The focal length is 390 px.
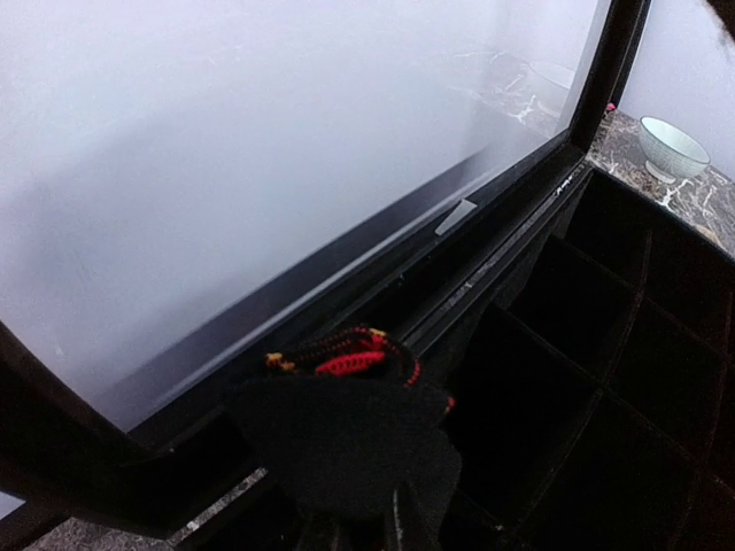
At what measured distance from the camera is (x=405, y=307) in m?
0.159

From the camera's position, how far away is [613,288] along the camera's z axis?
0.208 meters

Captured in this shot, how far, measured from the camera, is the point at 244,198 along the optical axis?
0.141m

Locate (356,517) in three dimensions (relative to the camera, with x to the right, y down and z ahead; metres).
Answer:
(0.000, 0.047, 0.067)

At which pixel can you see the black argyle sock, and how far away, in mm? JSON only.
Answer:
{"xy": [345, 390], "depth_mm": 64}

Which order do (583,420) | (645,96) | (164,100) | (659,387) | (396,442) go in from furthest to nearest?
(645,96) > (659,387) > (583,420) > (164,100) > (396,442)

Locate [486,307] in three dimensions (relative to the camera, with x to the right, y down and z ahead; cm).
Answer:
(6.3, 1.5, 18.8)

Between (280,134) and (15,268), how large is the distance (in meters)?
0.101

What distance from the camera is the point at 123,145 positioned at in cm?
9.2

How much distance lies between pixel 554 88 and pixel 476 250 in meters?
0.293

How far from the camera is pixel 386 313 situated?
15.4cm

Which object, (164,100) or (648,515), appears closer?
(164,100)

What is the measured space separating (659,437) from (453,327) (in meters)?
0.125

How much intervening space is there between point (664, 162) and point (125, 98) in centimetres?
54.8

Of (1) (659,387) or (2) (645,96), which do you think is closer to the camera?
(1) (659,387)

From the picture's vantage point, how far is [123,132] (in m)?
0.090

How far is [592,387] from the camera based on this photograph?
164 mm

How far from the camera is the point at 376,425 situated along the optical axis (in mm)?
65
